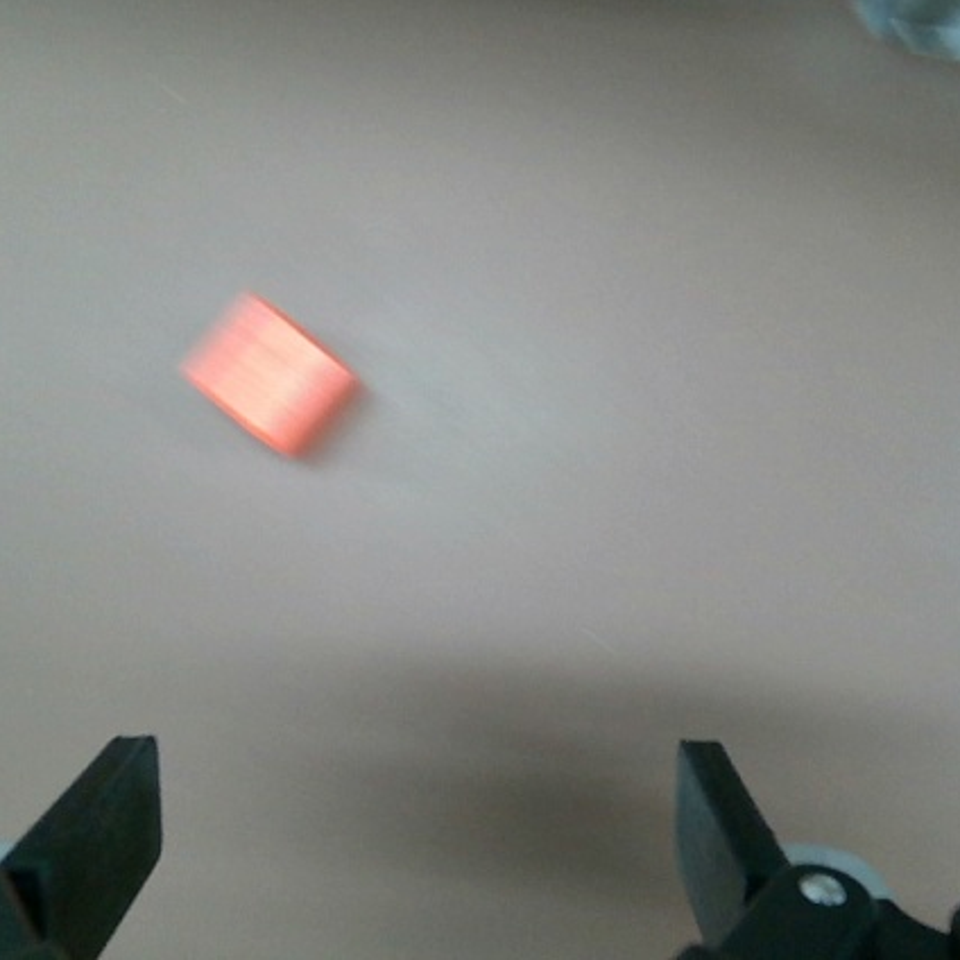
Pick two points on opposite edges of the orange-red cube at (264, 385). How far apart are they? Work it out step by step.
Physical size ≈ 5.1 cm
Edges: (234, 422), (307, 336)
Size in the image = √((307 - 234)² + (422 - 336)²) = 113 px
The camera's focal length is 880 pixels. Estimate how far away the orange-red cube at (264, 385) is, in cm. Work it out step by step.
Depth = focal length · physical size / size in the image = 880 · 5.1 / 113 = 39.7 cm
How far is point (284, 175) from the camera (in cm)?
45.3
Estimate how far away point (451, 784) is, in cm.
42.8
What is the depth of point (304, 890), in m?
0.423
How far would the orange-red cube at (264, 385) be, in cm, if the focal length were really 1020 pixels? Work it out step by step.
Depth = focal length · physical size / size in the image = 1020 · 5.1 / 113 = 46.0 cm
